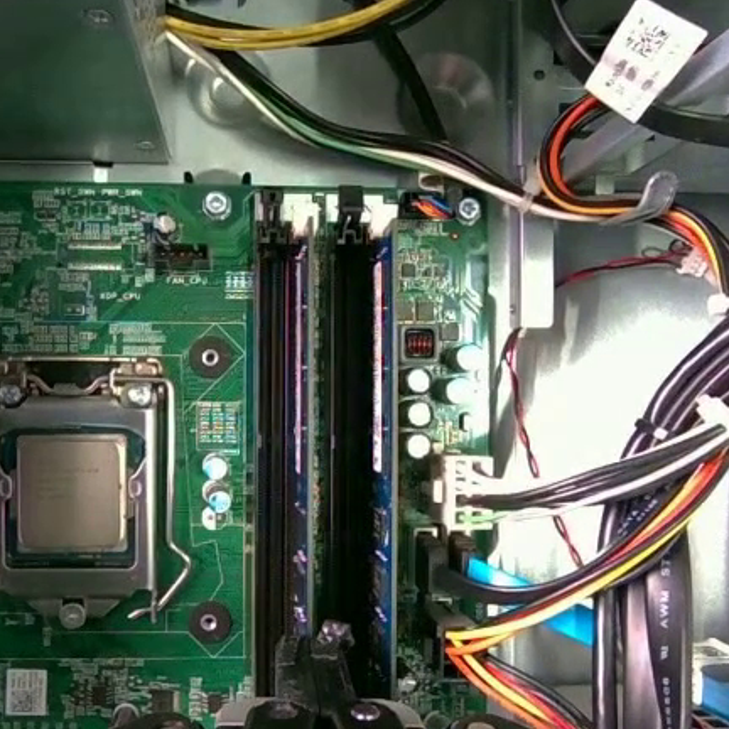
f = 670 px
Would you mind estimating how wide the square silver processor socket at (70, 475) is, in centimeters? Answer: About 3.0 cm.
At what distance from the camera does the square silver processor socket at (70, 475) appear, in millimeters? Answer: Around 182 mm.
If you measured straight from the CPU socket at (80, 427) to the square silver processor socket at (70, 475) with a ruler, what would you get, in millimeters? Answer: It's about 13 mm.
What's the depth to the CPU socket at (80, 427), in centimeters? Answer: Estimated at 18.3 cm.
